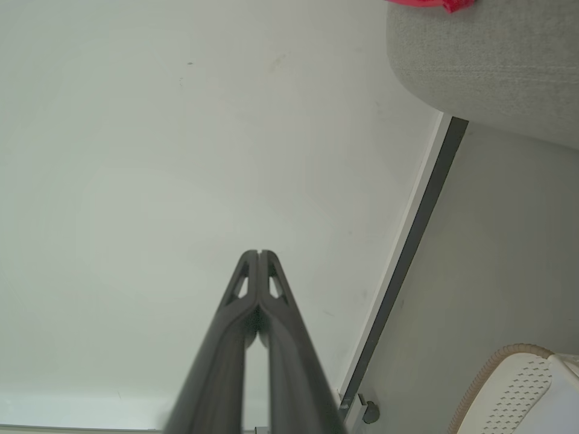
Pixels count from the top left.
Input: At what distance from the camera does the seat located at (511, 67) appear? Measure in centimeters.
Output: It's roughly 21.0 cm from the lens.
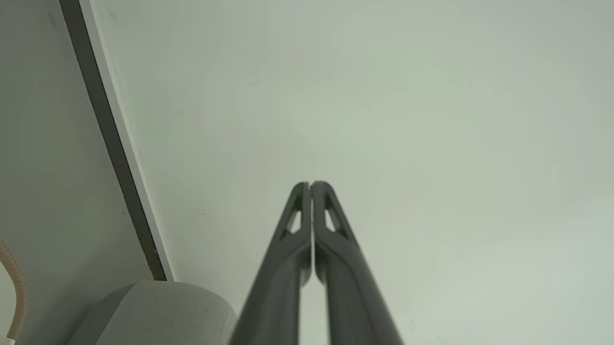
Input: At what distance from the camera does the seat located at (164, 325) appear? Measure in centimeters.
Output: It's roughly 60.8 cm from the lens.
